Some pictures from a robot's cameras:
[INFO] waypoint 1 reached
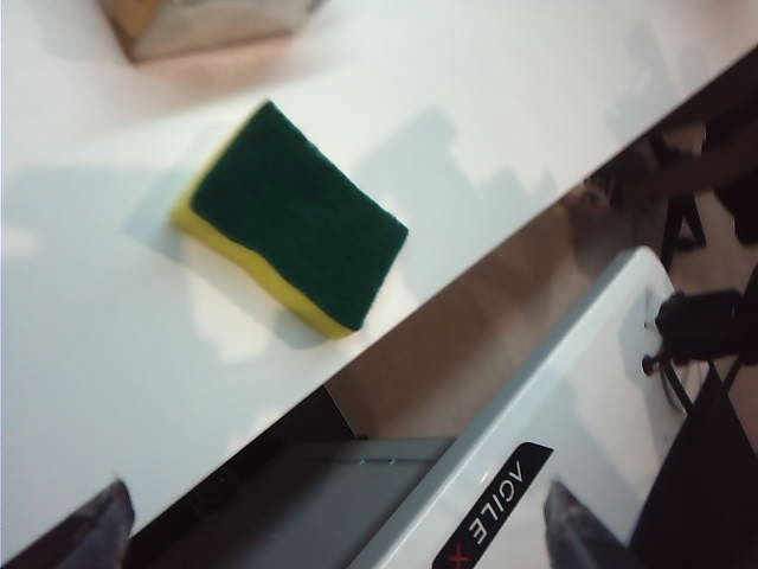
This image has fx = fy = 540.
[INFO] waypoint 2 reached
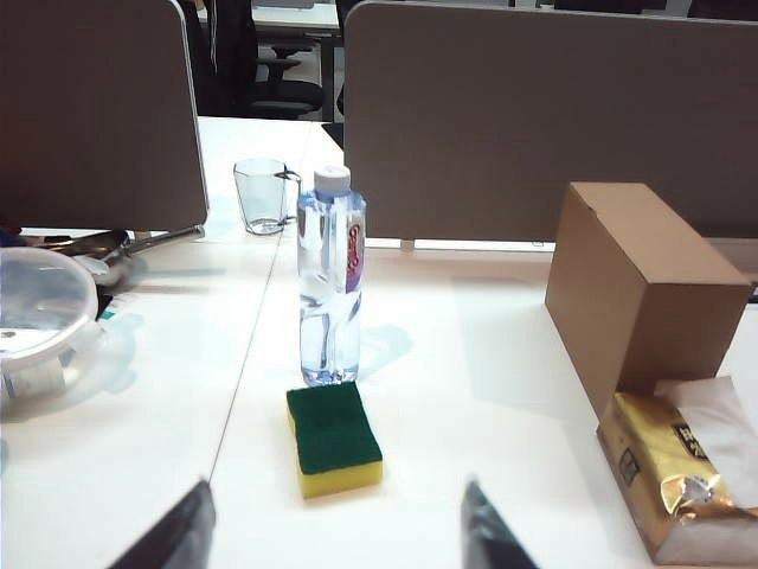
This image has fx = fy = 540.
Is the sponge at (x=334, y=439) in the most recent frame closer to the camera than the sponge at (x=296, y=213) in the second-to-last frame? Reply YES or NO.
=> NO
